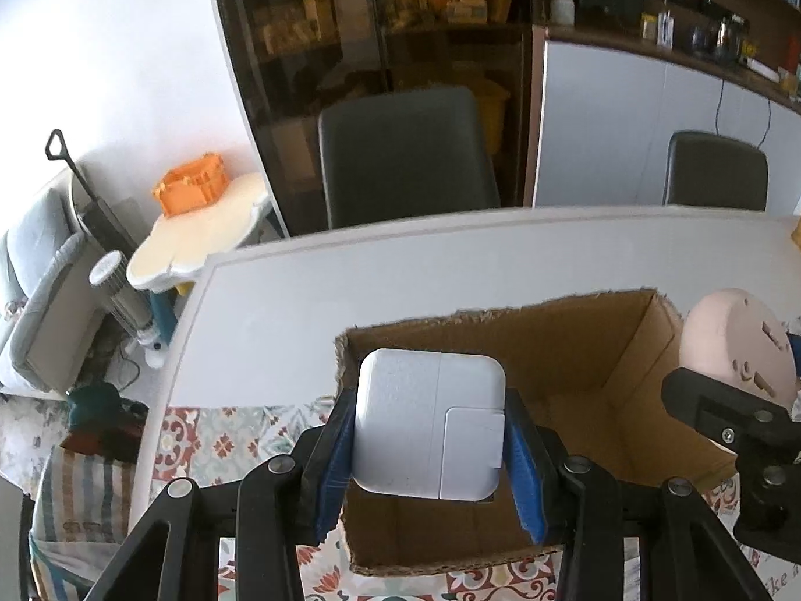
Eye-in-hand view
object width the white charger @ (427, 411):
4.0 cm.
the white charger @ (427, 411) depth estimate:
9.1 cm.
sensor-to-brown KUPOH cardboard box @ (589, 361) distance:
27.2 cm.
